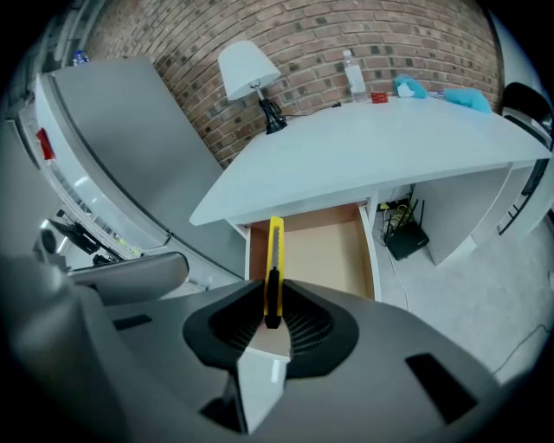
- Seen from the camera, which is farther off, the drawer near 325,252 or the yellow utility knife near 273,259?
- The drawer.
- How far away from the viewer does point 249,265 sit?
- Approx. 32.3 cm.
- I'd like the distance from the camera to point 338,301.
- Approx. 6.1 cm.
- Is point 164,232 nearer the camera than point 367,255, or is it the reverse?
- Point 367,255.
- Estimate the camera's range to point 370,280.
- Approx. 21.3 cm.
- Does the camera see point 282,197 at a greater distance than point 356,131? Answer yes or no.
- No.
